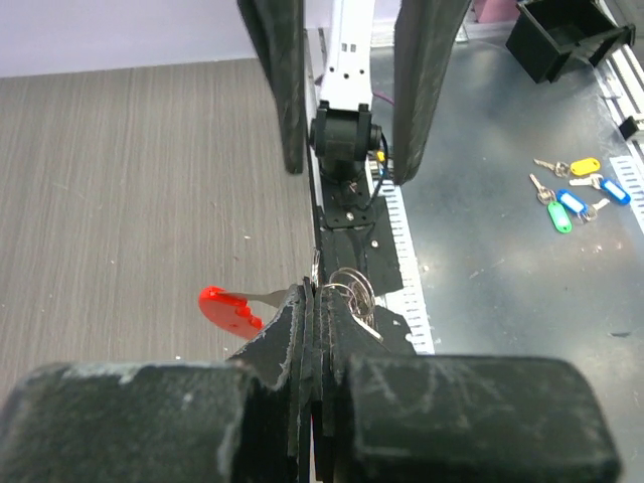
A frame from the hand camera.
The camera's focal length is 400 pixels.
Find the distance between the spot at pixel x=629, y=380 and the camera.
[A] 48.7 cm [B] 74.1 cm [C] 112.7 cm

A

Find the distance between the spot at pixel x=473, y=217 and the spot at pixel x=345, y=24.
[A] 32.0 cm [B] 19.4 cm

A

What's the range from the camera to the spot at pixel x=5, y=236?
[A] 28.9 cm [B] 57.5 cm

B

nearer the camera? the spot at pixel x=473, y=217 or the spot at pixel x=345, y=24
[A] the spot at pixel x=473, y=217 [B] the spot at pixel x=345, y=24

B

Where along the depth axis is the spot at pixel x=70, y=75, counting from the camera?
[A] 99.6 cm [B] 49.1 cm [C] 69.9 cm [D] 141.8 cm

C

